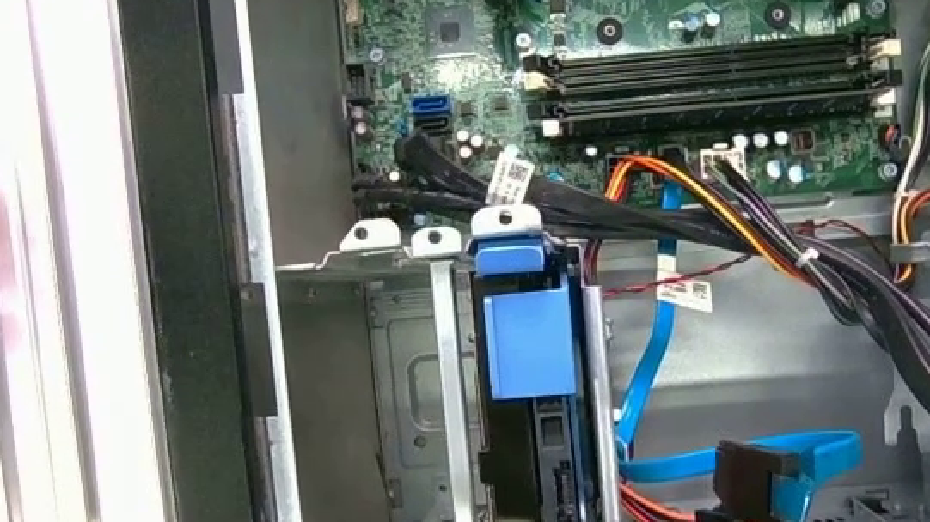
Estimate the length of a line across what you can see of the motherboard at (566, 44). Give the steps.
Real size ≈ 24.0 cm
Edge pixels: (344, 44), (896, 44)
Size in pixels = 896 - 344 = 552 px
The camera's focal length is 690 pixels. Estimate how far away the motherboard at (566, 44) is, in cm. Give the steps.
Distance = focal length * real size / size in pixels = 690 * 24.0 / 552 = 30.0 cm
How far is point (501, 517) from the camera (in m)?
0.177
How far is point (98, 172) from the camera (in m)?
0.334
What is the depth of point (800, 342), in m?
0.326
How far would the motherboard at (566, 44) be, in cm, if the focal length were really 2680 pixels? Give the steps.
Distance = focal length * real size / size in pixels = 2680 * 24.0 / 552 = 116.5 cm
